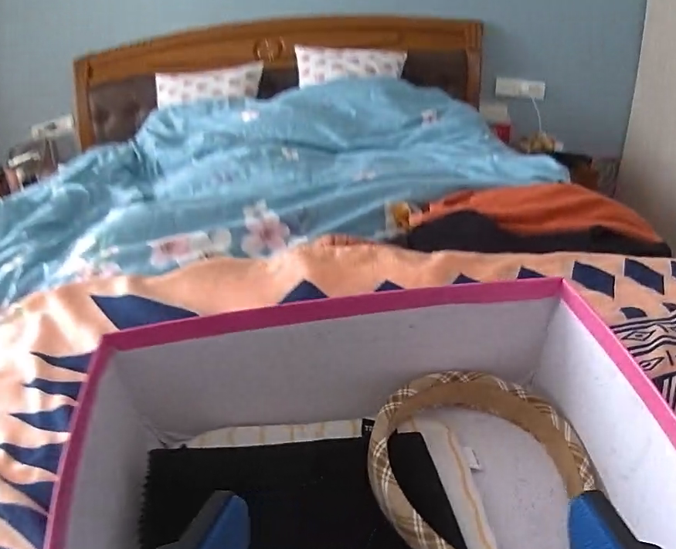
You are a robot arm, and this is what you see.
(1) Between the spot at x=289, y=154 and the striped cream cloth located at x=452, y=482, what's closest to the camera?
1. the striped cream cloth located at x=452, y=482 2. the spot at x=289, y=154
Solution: 1.
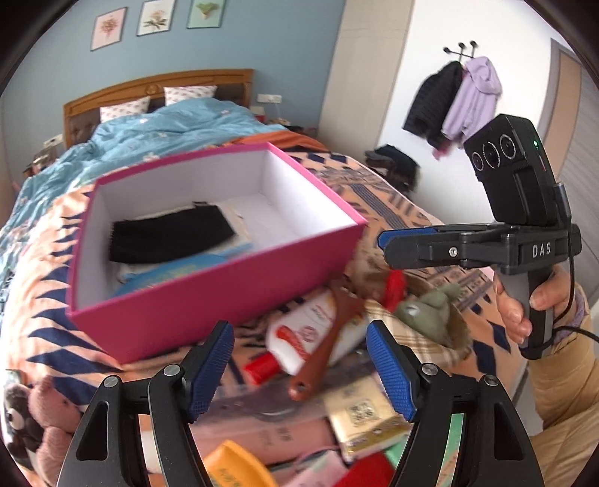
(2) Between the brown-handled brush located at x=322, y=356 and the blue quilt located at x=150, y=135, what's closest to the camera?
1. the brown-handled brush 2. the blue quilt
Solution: 1.
